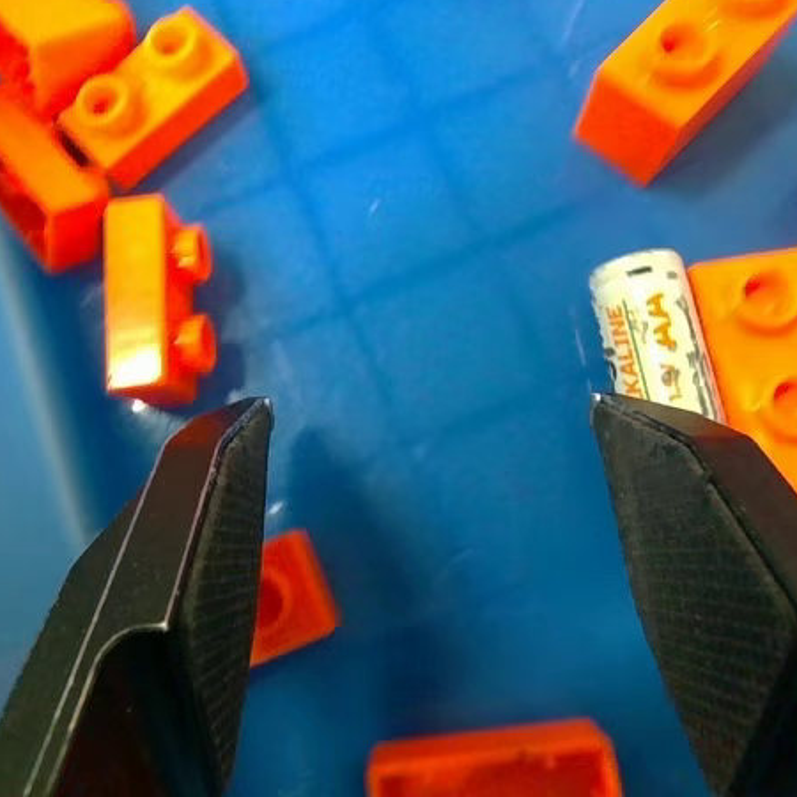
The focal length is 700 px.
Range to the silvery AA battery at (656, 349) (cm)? 10.5 cm
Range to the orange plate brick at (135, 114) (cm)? 12.6 cm
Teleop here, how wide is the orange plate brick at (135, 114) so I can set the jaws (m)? 0.017 m
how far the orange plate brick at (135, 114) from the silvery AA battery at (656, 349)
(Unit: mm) 97 mm
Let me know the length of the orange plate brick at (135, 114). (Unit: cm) 3.4 cm
